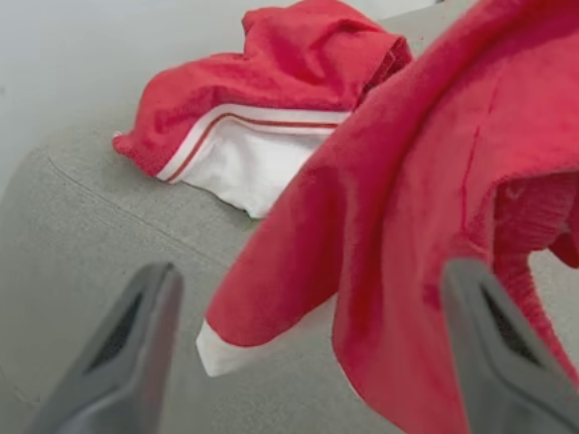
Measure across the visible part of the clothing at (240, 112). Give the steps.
Physical span: about 17.9 cm
Edges: (175, 181), (343, 4)
Span in pixels = sqrt((343 - 175)^2 + (181 - 4)^2) = 244 px
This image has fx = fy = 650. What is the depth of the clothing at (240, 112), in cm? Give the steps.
Depth = focal length * physical span / span in pixels = 650 * 17.9 / 244 = 47.7 cm
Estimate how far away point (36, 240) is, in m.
0.479
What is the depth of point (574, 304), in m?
0.418
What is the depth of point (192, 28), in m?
0.927
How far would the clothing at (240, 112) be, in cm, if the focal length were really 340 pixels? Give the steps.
Depth = focal length * physical span / span in pixels = 340 * 17.9 / 244 = 24.9 cm
